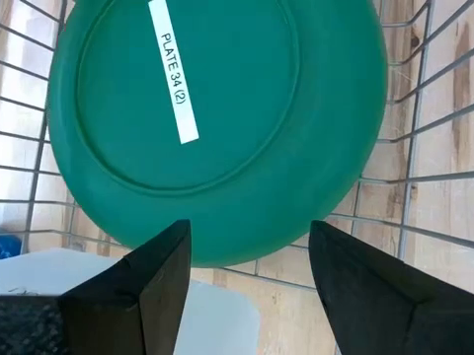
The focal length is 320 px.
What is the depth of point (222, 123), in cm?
18.3
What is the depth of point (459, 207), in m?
0.213
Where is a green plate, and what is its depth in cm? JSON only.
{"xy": [275, 90], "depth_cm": 17.5}
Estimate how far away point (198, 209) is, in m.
0.185
